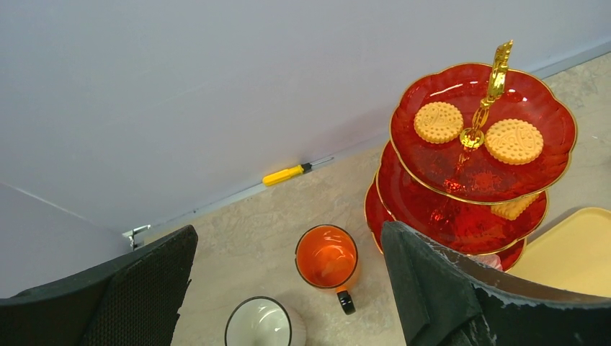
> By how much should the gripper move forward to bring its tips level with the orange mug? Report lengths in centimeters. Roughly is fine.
About 17 cm.
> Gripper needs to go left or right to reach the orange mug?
Right.
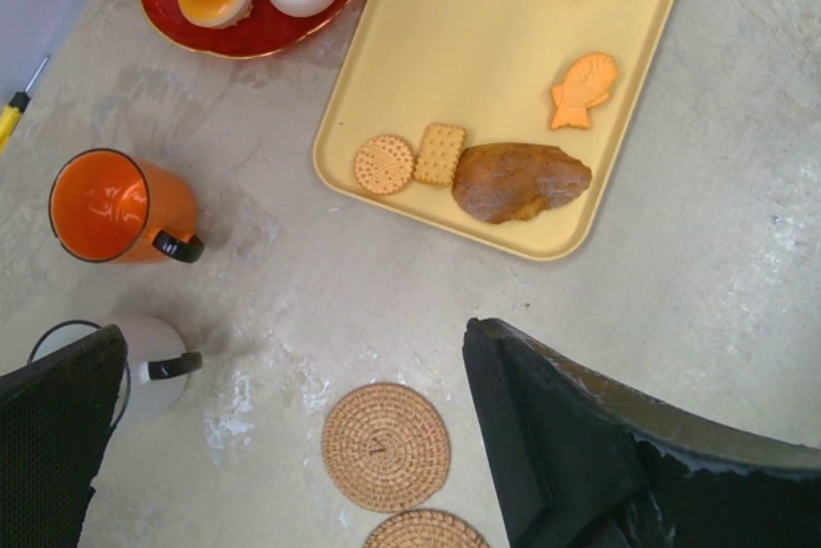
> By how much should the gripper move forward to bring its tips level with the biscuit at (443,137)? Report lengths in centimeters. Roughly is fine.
About 27 cm.
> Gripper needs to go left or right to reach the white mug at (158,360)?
Left.
